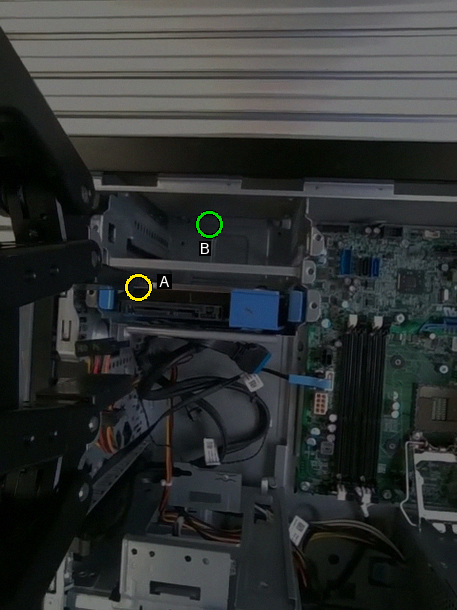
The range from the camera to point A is 21.6 cm.
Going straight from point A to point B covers 16.6 cm.
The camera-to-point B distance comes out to 36.4 cm.
